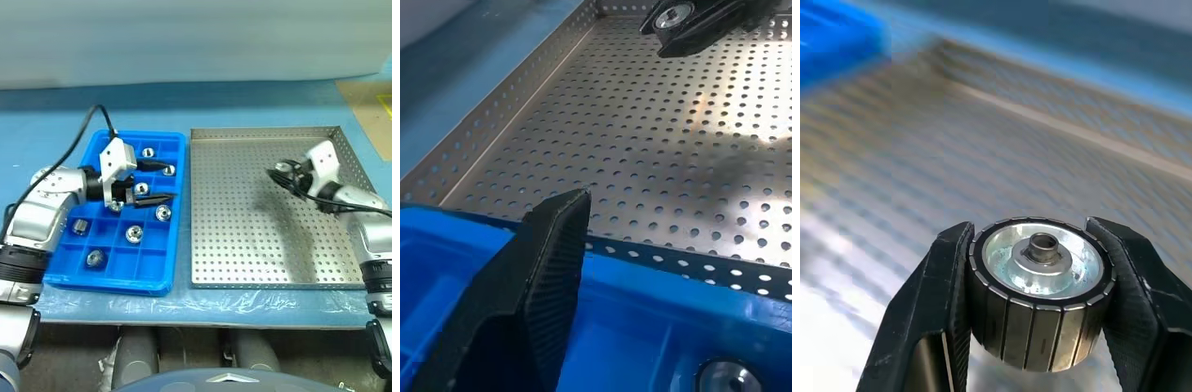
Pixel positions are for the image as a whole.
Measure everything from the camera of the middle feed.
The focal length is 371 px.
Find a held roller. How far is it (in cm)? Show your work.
Location: (675, 17)
Edges: (654, 28), (692, 3)
Size in pixels = sqrt((692 - 654)**2 + (28 - 3)**2) = 45 px
True size ~ 3.5 cm
Distance = focal length * true size / size in pixels = 371 * 3.5 / 45 = 28.9 cm
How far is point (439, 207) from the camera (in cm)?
30.0
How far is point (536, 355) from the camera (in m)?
0.065
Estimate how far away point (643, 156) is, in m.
0.311
